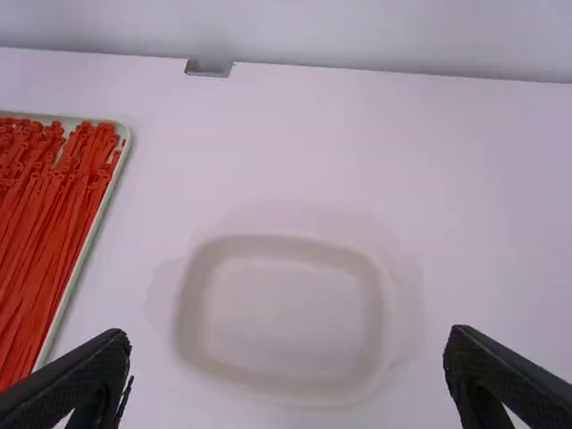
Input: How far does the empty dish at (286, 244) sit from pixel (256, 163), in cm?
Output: approx 12.1 cm
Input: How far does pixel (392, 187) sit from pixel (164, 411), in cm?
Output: approx 31.9 cm
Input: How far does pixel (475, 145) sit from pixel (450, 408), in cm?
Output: approx 28.7 cm
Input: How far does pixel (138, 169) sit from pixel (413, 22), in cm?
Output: approx 37.7 cm
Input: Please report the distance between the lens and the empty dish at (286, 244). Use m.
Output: Its depth is about 0.345 m.
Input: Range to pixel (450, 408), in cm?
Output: Its depth is about 29.8 cm.
